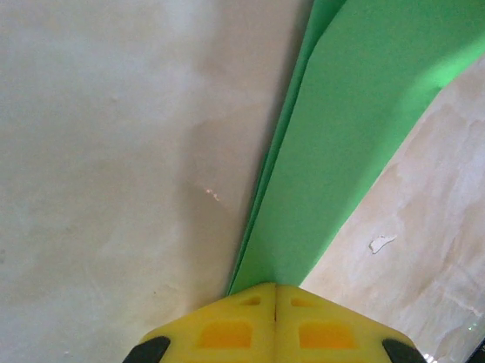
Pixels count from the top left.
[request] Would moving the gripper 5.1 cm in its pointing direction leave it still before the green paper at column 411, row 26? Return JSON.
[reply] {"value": false}
